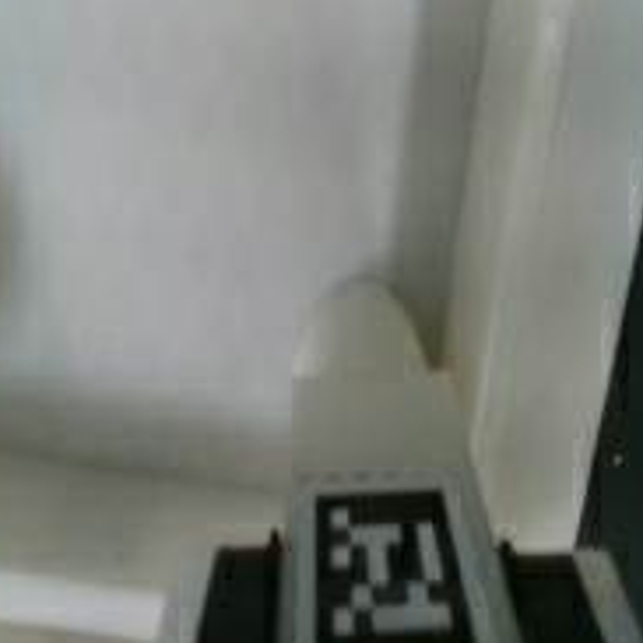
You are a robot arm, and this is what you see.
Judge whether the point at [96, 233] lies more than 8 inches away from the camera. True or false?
false
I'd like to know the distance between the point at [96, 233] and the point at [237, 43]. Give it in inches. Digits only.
1.5
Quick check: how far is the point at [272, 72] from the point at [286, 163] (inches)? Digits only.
0.5
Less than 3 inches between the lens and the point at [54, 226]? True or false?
false
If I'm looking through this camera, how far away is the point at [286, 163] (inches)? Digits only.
4.9
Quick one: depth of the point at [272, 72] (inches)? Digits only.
4.7
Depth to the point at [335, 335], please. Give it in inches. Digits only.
4.8
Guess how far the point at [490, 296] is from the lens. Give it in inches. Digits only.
4.2
